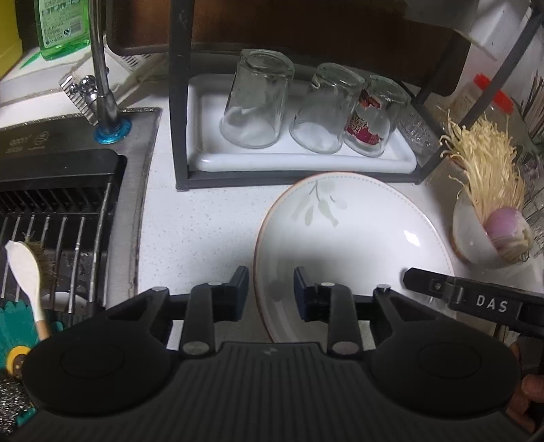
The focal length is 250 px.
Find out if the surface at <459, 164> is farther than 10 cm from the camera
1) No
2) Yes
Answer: 2
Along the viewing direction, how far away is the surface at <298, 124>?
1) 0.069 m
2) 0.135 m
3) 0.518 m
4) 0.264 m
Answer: 4
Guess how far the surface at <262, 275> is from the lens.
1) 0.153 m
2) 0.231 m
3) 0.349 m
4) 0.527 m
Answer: 1
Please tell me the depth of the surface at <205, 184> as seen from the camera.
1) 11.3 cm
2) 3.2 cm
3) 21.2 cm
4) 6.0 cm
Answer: 3
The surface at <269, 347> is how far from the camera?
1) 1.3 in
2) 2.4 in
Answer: 2
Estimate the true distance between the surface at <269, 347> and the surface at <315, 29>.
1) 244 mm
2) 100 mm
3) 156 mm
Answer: 1
